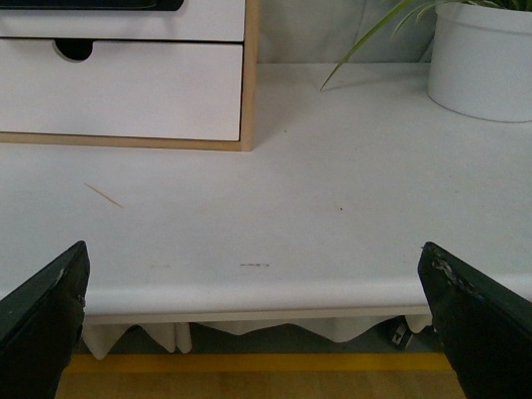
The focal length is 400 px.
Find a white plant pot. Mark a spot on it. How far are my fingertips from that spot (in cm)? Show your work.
Where the fingertips would meet: at (245, 251), depth: about 10.0 cm
White plant pot: at (483, 66), depth: about 46.6 cm
Forward = object depth - fingertip depth = 46.6 - 10.0 = 36.6 cm
Right of the fingertips: about 30.8 cm
Down from the fingertips: about -13.4 cm
Total distance = sqrt(forward^2 + right^2 + down^2) = sqrt(36.6^2 + 30.8^2 + (-13.4)^2) = 49.7 cm
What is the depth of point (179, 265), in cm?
29.2
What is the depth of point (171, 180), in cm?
38.1
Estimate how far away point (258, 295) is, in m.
0.274
